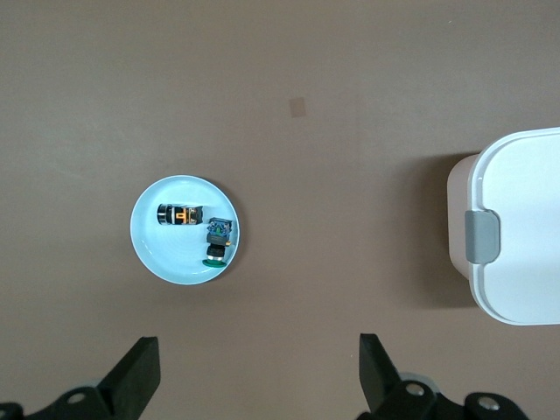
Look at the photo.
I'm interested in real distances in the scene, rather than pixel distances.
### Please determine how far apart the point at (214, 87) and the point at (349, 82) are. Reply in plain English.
The actual distance between the point at (214, 87) and the point at (349, 82) is close to 21.6 cm.

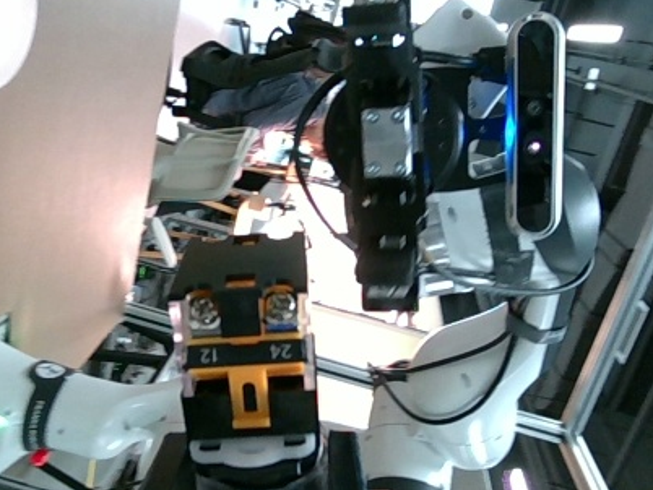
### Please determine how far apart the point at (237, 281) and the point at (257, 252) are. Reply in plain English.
The actual distance between the point at (237, 281) and the point at (257, 252) is close to 1.5 cm.

